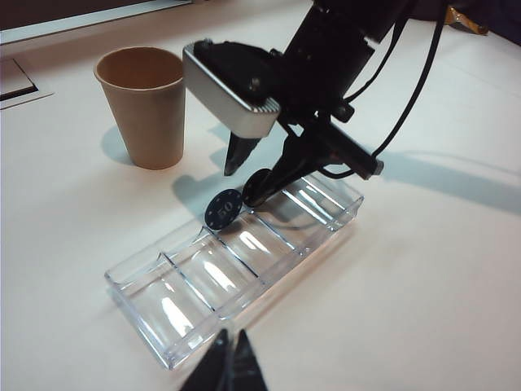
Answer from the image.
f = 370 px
If this photo were rotated 360 degrees, which side would the cup be on, left or right?
=> left
If the image were mirrored left-to-right, which side would the blue chip at (223, 209) be on relative to the cup, left or right?
=> left
With y pointing up, when moving the mouse from the cup to the blue chip at (223, 209), is the vertical offset negative or positive?
=> negative
If the length of the blue chip at (223, 209) is found by multiplying the length of the cup by some factor, would a factor bigger than 1 be wrong?
=> yes
Held up at the same distance, which would hide a smaller area of the wall behind it, the blue chip at (223, 209) or the cup?
=> the blue chip
